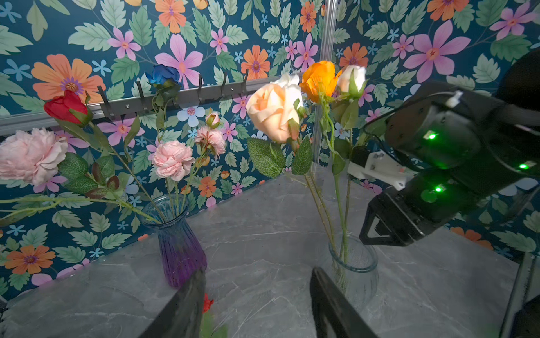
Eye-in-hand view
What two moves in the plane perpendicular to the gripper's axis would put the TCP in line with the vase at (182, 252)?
left by 17.4 cm / down by 26.9 cm

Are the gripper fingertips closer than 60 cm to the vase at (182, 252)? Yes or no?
yes

